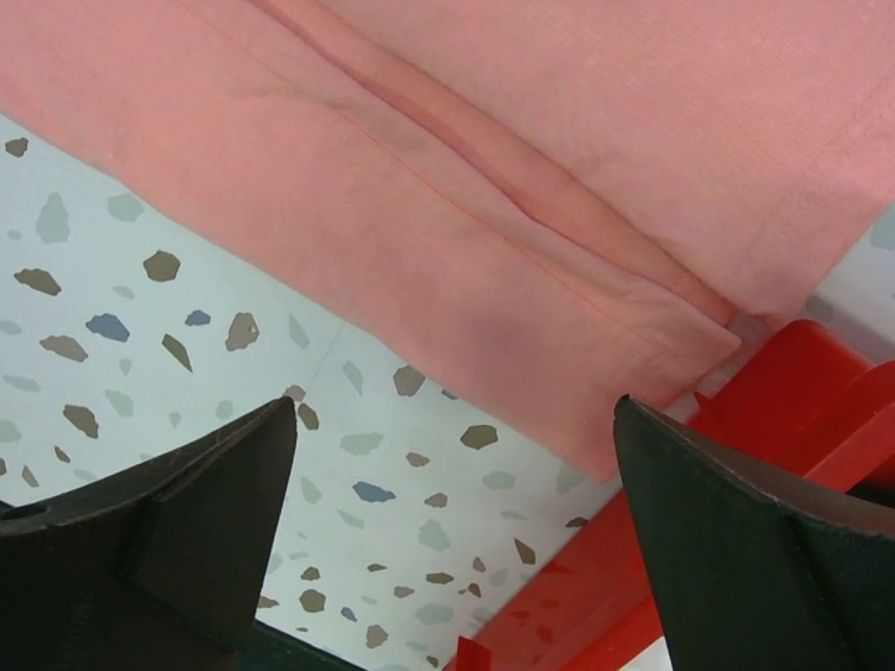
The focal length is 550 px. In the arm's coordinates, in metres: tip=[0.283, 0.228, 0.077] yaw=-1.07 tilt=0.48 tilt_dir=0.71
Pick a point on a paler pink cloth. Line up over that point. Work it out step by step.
Paler pink cloth: pixel (539, 192)
Where the gripper would land: (473, 323)
Offset right in the image ≈ 0.022 m
Offset up in the image ≈ 0.048 m
Image right, in the arm's axes = (cos(yaw), sin(yaw)) = (cos(-1.07), sin(-1.07)) = (0.480, -0.877)
Image up, in the arm's axes = (-sin(yaw), cos(yaw)) = (0.877, 0.480)
Move = offset right × image right + offset up × image up = 0.022 × (0.480, -0.877) + 0.048 × (0.877, 0.480) = (0.053, 0.004) m
Goal = tip + move = (0.283, 0.228) + (0.053, 0.004) = (0.336, 0.232) m
Distance to move = √(0.053² + 0.004²) = 0.053 m
Lined up already (within 0.02 m)? 0.053 ≥ 0.02, so no
